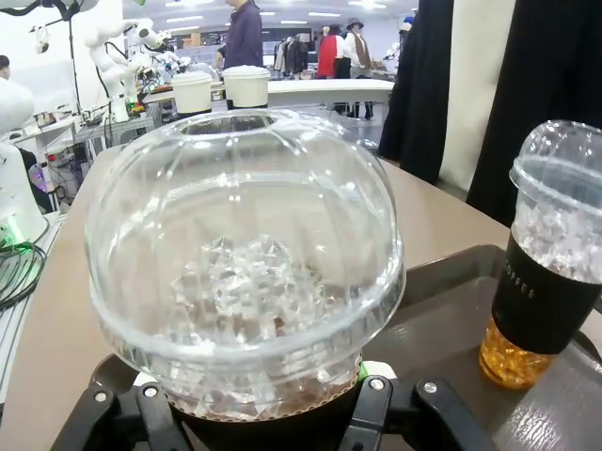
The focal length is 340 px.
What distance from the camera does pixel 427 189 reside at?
20.25 inches

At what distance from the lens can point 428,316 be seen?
273 millimetres

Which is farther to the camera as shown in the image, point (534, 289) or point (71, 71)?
point (71, 71)

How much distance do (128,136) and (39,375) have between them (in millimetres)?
2403

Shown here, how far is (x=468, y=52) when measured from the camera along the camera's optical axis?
45.7cm

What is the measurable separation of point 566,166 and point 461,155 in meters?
0.44

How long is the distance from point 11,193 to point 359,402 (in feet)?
2.92

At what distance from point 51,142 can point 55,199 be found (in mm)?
445

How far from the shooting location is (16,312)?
1.545 feet

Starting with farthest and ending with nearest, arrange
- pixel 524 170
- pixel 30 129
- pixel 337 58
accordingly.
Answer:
pixel 337 58 > pixel 30 129 > pixel 524 170

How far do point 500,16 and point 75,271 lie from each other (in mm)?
689

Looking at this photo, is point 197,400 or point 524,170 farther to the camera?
point 524,170

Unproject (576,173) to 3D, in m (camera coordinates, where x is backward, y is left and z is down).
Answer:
(-0.120, -0.128, -0.029)

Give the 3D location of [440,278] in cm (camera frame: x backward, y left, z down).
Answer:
(-29.7, -12.9, 4.0)

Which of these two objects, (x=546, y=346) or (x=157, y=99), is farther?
(x=157, y=99)

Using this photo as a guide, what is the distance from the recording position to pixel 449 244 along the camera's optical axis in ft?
1.23

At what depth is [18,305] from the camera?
0.49 meters

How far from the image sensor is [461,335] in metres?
0.25

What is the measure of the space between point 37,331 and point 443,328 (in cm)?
37.9

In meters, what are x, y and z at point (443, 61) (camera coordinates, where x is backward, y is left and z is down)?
(-0.513, -0.252, -0.308)

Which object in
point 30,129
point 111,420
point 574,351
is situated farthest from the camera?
point 30,129

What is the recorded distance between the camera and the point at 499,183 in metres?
0.47

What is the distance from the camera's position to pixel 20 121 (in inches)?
23.48
